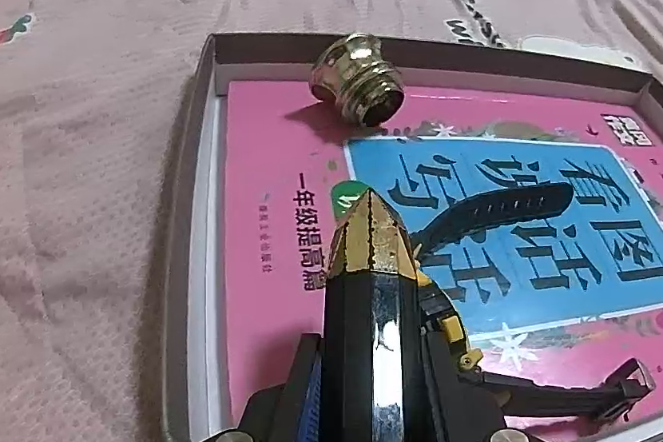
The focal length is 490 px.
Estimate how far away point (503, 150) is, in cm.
25.8
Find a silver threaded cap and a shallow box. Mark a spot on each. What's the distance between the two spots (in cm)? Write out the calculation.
Silver threaded cap: at (358, 77), depth ~ 22.4 cm
Shallow box: at (194, 185), depth ~ 18.6 cm
Difference in the image plane ~ 8.3 cm
Depth difference = 22.4 - 18.6 = 3.8 cm
Distance = sqrt(difference in the image plane**2 + depth difference**2) = sqrt(8.3**2 + 3.8**2) = 9.1 cm
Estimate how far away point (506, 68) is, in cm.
28.9
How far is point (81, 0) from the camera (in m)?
0.281
